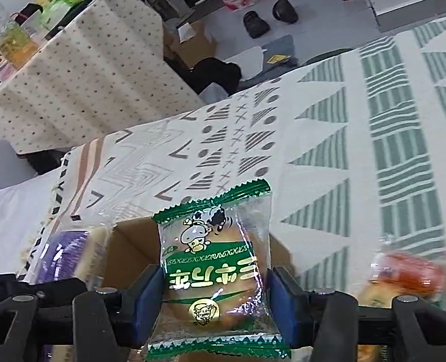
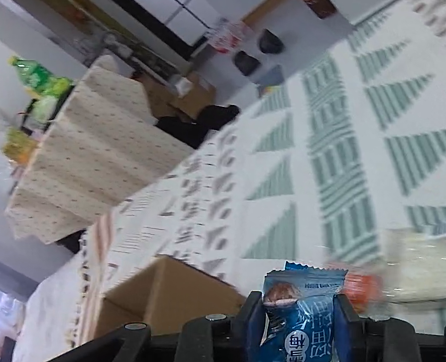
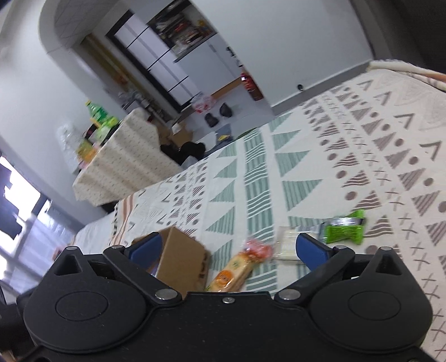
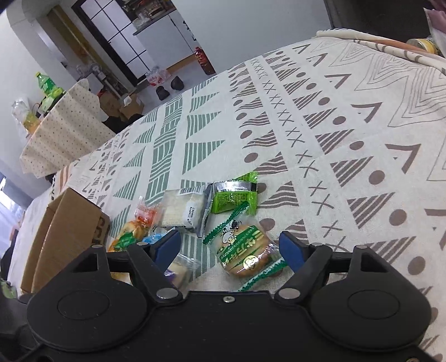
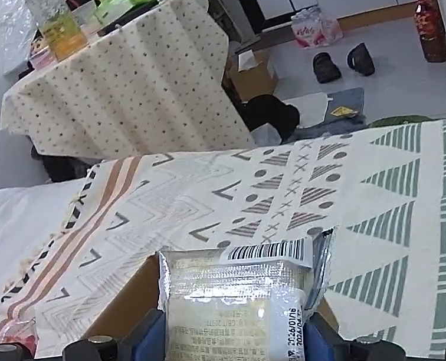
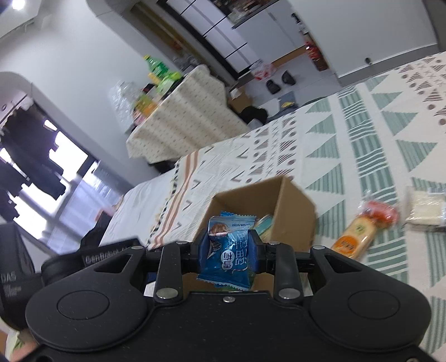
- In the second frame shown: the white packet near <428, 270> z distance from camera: 18.9 cm
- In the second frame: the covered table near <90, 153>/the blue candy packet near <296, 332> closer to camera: The blue candy packet
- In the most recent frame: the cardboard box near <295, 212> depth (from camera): 23.9 cm
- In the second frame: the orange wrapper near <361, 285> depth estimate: 23.0 cm
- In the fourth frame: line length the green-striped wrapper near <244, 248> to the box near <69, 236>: 25.7 cm
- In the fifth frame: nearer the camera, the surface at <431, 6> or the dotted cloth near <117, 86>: The dotted cloth near <117, 86>
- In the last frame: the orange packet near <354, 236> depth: 21.5 cm
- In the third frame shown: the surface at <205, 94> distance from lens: 259.1 cm
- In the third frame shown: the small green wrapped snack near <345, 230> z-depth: 22.6 cm
